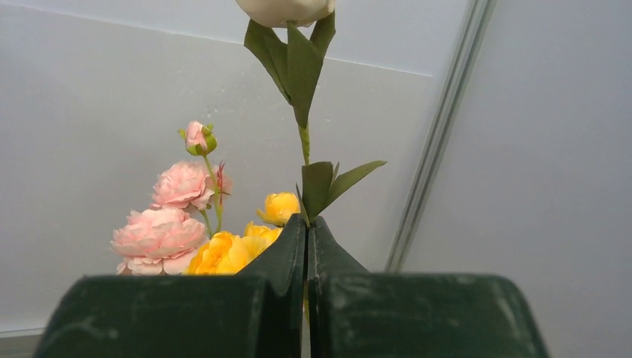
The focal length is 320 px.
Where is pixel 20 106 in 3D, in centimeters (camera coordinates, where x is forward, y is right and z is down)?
(48.3, -44.2, -11.6)

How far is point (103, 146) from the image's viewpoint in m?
0.53

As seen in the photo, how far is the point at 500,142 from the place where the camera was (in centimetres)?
54.2

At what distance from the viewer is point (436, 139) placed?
0.67 meters

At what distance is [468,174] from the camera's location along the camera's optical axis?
606 millimetres

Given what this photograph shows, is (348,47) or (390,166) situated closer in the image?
(348,47)

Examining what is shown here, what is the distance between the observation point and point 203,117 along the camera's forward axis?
1.821 ft

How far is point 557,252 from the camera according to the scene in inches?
17.49

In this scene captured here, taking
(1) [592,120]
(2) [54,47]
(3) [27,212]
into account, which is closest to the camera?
(1) [592,120]

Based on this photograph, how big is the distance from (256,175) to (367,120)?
0.24 m

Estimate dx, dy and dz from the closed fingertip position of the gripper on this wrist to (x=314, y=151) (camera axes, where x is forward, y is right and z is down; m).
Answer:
(0.482, 0.008, -0.079)

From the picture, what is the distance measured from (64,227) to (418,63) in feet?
2.35

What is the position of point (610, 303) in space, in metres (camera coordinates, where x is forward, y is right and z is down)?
(0.385, 0.359, 0.146)

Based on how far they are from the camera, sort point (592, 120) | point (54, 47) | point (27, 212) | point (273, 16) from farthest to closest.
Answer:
point (27, 212)
point (54, 47)
point (592, 120)
point (273, 16)

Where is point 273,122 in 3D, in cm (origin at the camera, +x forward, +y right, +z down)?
(58.8, -7.1, -11.0)

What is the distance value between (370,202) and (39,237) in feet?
2.08

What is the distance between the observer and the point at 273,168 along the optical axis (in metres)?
0.63

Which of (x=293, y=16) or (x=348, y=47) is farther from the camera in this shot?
(x=348, y=47)

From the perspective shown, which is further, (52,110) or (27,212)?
(27,212)

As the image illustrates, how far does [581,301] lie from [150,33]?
713 mm

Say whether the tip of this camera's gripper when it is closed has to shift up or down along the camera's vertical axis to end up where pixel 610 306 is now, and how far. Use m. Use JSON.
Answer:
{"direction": "down", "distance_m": 0.131}

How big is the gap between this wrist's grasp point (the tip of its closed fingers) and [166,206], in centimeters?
18.3

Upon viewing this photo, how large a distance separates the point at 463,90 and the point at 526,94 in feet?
0.45

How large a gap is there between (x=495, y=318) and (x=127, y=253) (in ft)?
0.96

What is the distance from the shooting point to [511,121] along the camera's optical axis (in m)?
0.52

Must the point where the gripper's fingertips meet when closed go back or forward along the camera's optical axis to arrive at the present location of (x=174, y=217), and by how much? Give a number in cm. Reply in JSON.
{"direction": "forward", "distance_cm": 12.4}

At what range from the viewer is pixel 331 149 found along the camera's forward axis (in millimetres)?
639
